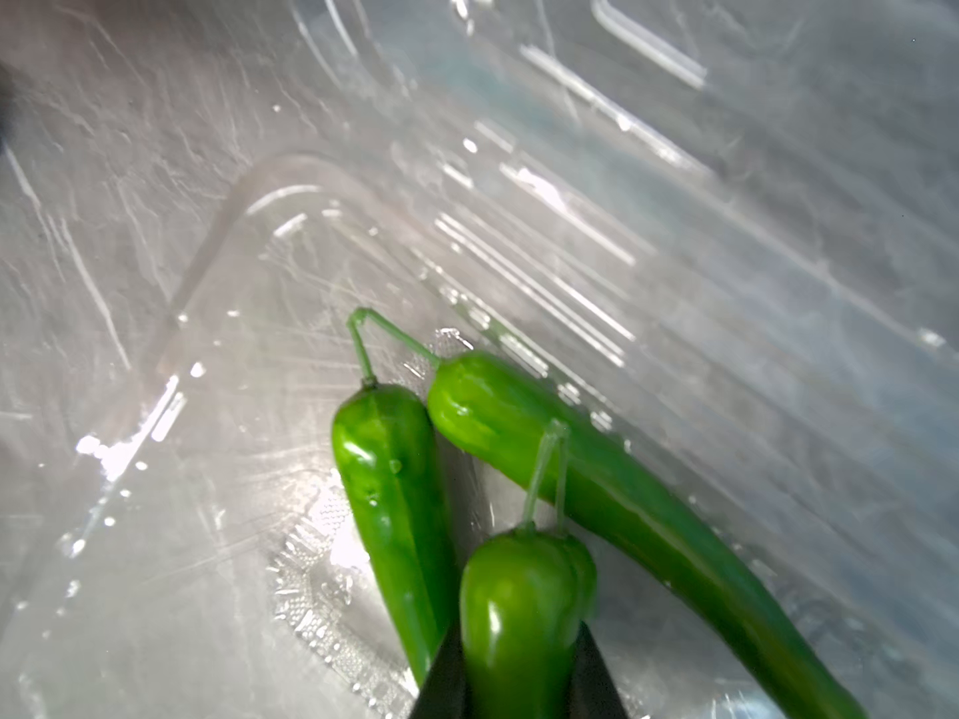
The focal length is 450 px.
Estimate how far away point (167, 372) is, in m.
0.139
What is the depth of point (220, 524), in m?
0.137
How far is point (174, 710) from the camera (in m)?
0.142
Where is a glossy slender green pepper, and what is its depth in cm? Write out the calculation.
Location: (529, 576)
Edge pixels: (462, 643), (575, 647)
Span in pixels = sqrt((575 - 462)**2 + (647 - 643)**2) = 113 px
True span ~ 2.0 cm
Distance from the camera = focal length * true span / span in pixels = 450 * 2.0 / 113 = 8.0 cm
